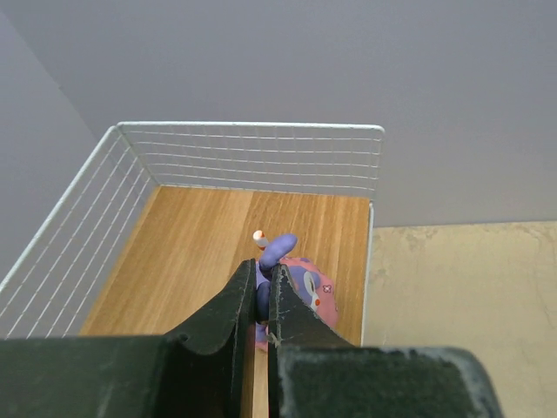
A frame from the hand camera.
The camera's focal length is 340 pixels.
depth at pixel (476,64): 42.3 cm
depth to pixel (19,333): 19.4 cm
pixel (63,245) depth from viewpoint: 21.8 cm
